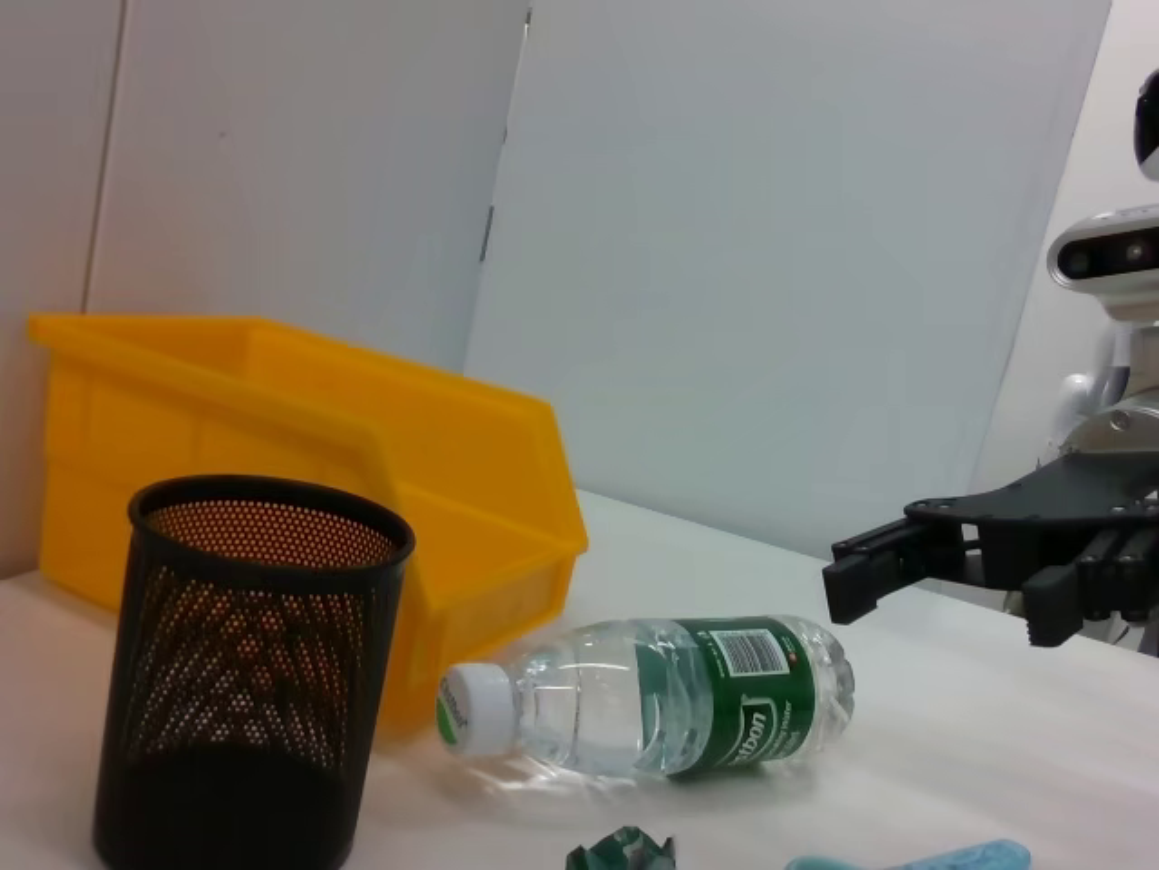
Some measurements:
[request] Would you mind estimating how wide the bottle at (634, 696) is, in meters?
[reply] 0.059 meters.
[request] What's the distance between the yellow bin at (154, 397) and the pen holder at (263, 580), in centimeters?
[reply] 18.9 centimeters.
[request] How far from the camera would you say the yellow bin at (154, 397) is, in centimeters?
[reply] 45.7 centimeters.
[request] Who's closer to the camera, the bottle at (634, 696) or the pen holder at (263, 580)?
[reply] The pen holder.
